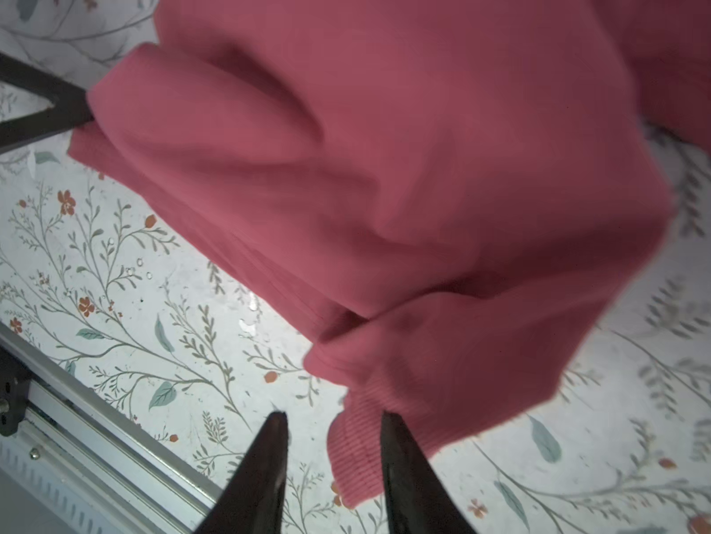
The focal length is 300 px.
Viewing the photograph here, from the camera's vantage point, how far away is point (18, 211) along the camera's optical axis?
0.746 feet

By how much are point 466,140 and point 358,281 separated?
69 millimetres

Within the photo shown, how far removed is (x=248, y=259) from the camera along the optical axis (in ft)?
0.60

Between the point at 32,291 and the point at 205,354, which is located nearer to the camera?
the point at 205,354

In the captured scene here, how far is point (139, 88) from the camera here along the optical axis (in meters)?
0.12

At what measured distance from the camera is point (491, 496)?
0.18 metres

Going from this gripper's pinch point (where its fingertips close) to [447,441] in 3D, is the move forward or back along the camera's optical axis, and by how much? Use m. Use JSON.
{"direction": "forward", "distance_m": 0.023}

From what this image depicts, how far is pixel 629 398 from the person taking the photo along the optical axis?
0.16 meters

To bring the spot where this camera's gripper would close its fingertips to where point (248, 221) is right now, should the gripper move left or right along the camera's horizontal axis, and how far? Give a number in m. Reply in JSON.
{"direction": "left", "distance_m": 0.040}

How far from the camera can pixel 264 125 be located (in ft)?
0.42

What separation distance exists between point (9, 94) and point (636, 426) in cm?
46.0

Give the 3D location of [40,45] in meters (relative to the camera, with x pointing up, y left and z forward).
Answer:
(0.153, 0.233, 0.200)

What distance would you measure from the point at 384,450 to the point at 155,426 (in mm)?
227

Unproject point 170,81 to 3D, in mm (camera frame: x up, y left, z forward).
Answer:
(74, 79, 120)

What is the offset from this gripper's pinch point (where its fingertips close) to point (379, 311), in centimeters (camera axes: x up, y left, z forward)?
(2.9, -1.9, 4.9)

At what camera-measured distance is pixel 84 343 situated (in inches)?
9.14

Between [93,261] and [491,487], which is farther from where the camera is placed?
[93,261]

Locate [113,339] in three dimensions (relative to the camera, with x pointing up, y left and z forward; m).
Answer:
(-0.054, 0.193, 0.224)

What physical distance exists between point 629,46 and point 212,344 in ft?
0.84

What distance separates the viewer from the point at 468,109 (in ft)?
0.37

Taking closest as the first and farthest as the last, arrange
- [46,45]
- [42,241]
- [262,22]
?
[262,22] < [46,45] < [42,241]

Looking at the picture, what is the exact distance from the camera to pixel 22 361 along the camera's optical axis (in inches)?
9.86

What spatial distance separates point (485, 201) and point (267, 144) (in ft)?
0.32

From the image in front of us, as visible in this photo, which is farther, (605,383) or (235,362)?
(235,362)

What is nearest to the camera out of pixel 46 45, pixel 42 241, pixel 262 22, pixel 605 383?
pixel 262 22

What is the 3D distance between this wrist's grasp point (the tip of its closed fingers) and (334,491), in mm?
139

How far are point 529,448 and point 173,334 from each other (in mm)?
235
